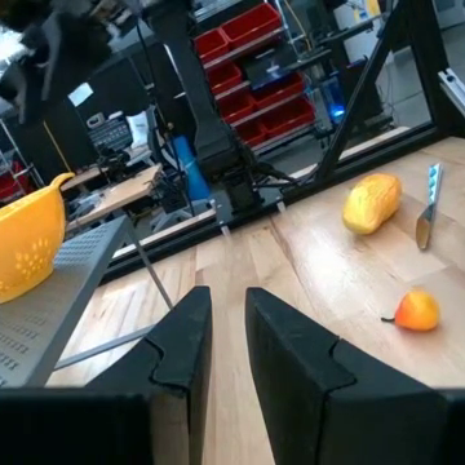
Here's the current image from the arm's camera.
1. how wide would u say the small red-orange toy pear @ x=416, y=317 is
about 33 millimetres
